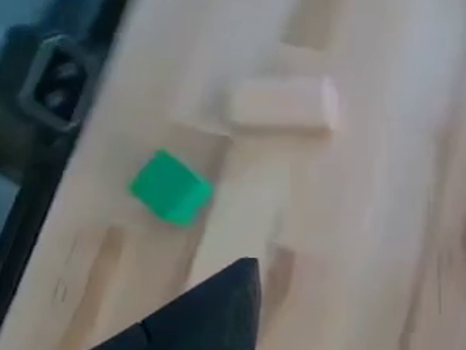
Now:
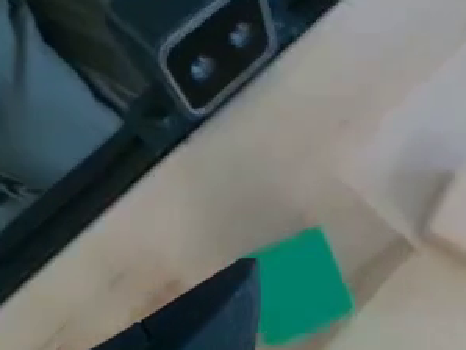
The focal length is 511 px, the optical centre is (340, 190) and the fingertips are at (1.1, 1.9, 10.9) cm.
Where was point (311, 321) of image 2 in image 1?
[186, 202]
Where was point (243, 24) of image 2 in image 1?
[66, 63]
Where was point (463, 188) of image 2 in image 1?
[239, 91]
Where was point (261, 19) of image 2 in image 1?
[74, 59]
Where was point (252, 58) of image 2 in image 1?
[85, 80]
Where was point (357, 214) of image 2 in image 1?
[189, 134]
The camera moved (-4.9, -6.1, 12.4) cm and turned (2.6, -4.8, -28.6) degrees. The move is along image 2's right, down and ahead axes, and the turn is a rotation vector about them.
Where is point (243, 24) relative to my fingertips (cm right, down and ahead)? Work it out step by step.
Match in image 1: (66, 63)
Lens distortion: small, but the point shifts too little to triangulate reliably
Depth by eye ≈ 17.5 cm
Right of the camera = (x - centre x) × depth / focal length = (243 - 340) × 17.5 / 511 = -3.3 cm
Down from the camera = (y - centre y) × depth / focal length = (24 - 190) × 17.5 / 511 = -5.7 cm
Offset = (right, down, depth) - fingertips = (-3.3, -5.7, 17.5) - (1.1, 1.9, 10.9) = (-4.4, -7.6, 6.6) cm
Would closing now pinch that exact spot? no
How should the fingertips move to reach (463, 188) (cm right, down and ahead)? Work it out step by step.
Match in image 1: (239, 91)
Lens distortion: small
Without the rotation = (239, 91) rotated by (-2.6, 4.8, 28.6) degrees = (335, 90)
Shift in x = 335 - 463 = -128 px
Pixels from centre = 335 - 340 = -5 px
Depth = (focal length × move right - pixels from centre × move ahead) / shift = (511 × (-4.9) - (-5) × 12.4) / (-128) = (-2503.9 - (-62)) / (-128) = -2441.9 / (-128) = 19.1 cm
Right of the camera = (x - centre x) × depth / focal length = (463 - 340) × 19.1 / 511 = 4.6 cm
Down from the camera = (y - centre y) × depth / focal length = (188 - 190) × 19.1 / 511 = -0.1 cm
Offset = (right, down, depth) - fingertips = (4.6, -0.1, 19.1) - (1.1, 1.9, 10.9) = (3.5, -2.0, 8.2) cm
Would closing now pinch that exact spot? no
